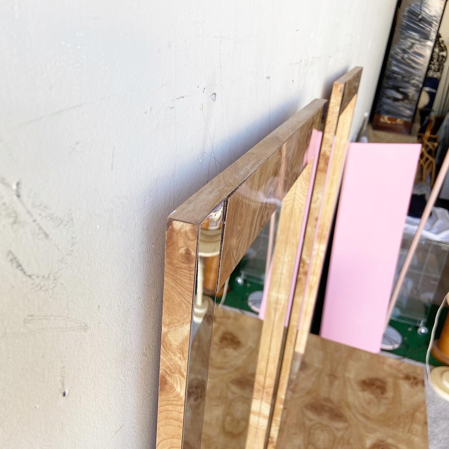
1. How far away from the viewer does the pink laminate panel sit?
About 2.36 m
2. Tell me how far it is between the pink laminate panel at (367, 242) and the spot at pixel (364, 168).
About 0.28 m
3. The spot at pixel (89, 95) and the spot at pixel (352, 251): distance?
About 1.81 m
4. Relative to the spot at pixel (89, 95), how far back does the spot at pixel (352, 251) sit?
About 1.68 m
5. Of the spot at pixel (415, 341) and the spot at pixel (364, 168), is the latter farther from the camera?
No
